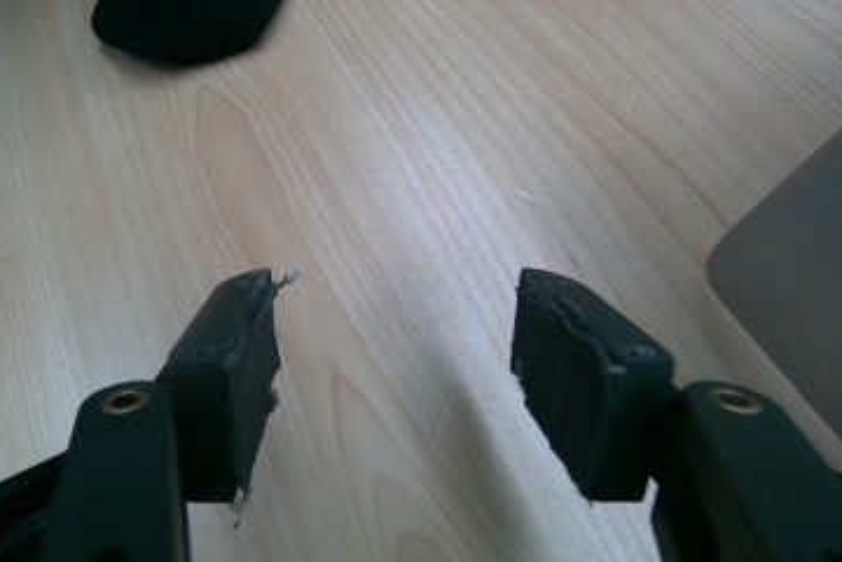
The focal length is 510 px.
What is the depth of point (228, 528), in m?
0.140
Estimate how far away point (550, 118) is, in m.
0.176
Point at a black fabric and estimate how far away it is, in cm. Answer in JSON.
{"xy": [174, 31], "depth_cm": 20.0}
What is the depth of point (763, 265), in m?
0.128
